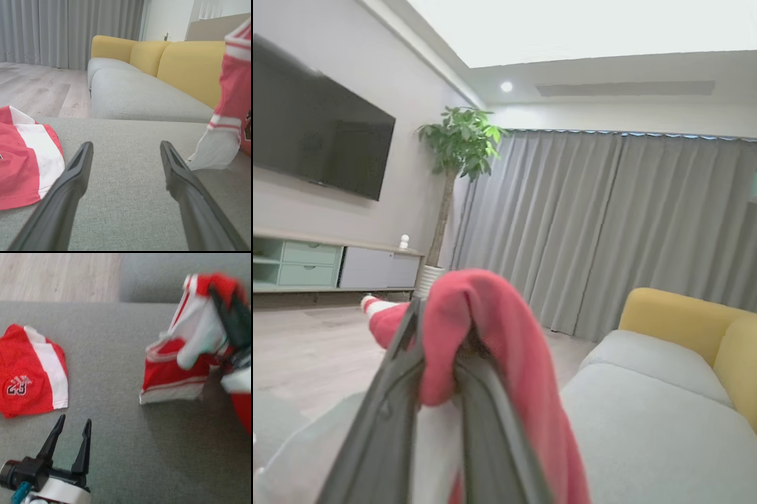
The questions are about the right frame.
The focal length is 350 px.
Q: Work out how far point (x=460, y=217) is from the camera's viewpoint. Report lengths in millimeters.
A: About 4202 mm from the camera.
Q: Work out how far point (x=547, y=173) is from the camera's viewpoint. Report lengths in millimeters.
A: About 3881 mm from the camera.
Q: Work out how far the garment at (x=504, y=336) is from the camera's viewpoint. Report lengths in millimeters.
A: About 82 mm from the camera.
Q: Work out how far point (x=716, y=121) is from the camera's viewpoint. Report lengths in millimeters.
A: About 3325 mm from the camera.
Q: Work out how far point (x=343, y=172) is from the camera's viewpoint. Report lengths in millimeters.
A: About 2462 mm from the camera.
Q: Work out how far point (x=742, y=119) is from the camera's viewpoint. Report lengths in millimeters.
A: About 3258 mm from the camera.
